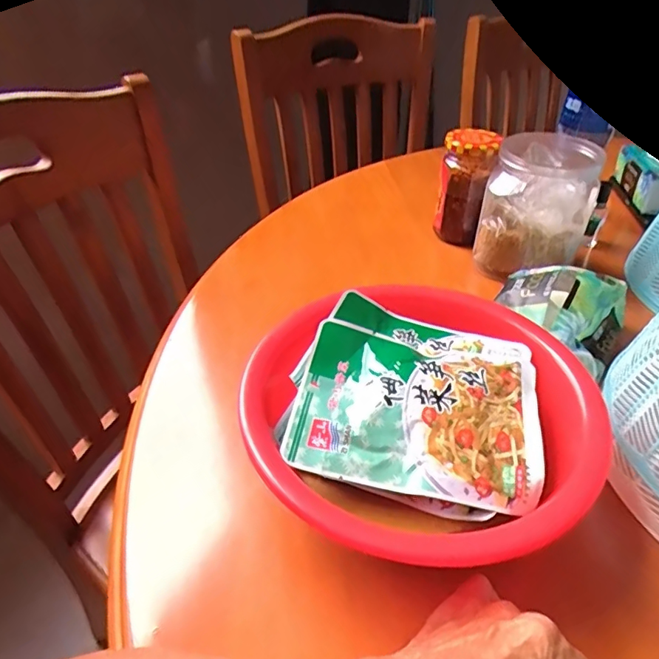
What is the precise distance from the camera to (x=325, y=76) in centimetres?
102.9

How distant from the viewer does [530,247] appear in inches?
20.92

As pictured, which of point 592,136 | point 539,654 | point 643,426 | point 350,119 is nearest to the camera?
point 539,654

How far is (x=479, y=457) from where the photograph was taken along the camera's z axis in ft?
0.982

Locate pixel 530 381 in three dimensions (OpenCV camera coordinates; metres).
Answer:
(0.136, 0.035, 0.341)

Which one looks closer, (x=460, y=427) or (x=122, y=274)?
(x=460, y=427)

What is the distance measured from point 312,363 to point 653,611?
0.251 meters

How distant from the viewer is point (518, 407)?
0.326 meters

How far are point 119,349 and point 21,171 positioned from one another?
0.662 m

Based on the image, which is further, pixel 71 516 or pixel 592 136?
pixel 71 516

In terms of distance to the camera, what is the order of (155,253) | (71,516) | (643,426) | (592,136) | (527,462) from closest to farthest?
(527,462) → (643,426) → (592,136) → (71,516) → (155,253)

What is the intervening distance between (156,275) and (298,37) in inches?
21.40

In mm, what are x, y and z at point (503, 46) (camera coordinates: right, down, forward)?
(399, -648, 1161)

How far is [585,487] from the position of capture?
0.279 m

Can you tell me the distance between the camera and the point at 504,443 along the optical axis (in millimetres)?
306

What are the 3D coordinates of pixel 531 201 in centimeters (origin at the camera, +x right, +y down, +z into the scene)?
(20.4, -13.0, 51.2)

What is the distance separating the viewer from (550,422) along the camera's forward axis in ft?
1.043

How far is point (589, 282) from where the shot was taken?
453 millimetres

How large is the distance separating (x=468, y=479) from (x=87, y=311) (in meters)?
0.974

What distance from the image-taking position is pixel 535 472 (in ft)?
0.963

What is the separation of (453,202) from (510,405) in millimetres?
341

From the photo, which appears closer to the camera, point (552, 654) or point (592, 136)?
point (552, 654)

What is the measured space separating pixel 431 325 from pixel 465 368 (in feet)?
0.230
